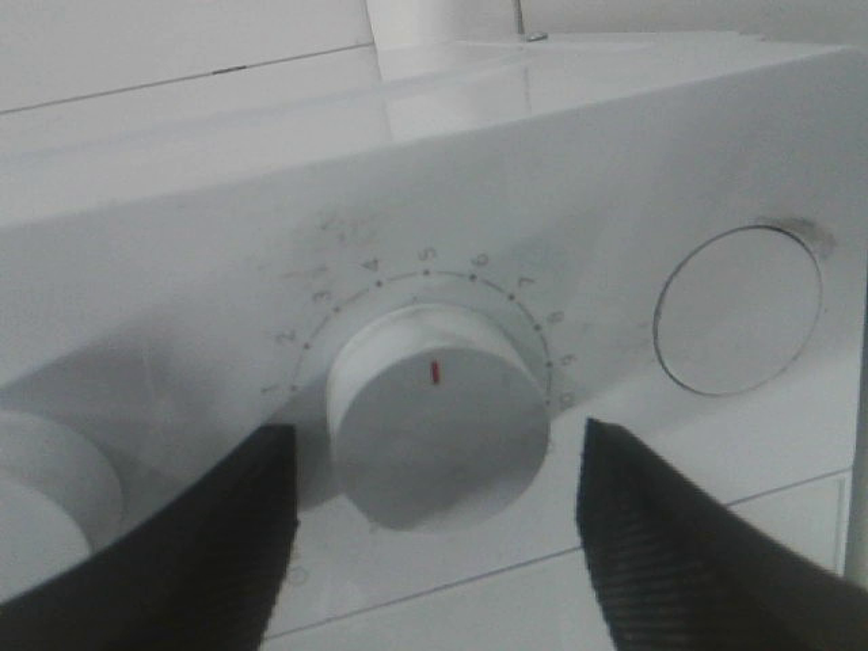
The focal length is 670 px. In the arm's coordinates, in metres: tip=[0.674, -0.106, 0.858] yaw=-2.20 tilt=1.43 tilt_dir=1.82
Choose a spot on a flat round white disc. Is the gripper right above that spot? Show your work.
Flat round white disc: at (739, 312)
Spot straight below the gripper: (477, 464)
Offset right in the picture ≈ -0.017 m, ignoring height (the point only appears right of the landing spot because of the viewpoint)
Offset up in the picture ≈ -0.002 m
Picture right, in the arm's axes = (cos(yaw), sin(yaw)) = (cos(-2.20), sin(-2.20)) = (-0.589, -0.808)
Picture up, in the arm's axes = (-sin(yaw), cos(yaw)) = (0.808, -0.589)
Move = offset right × picture right + offset up × picture up = -0.017 × (-0.589, -0.808) + (-0.002) × (0.808, -0.589) = (0.008, 0.015) m
Target = tip + move = (0.674, -0.106) + (0.008, 0.015) = (0.682, -0.091) m
Distance to move = √(0.008² + 0.015²) = 0.017 m
Lined up (within 0.02 m)? 0.017 < 0.02, so yes
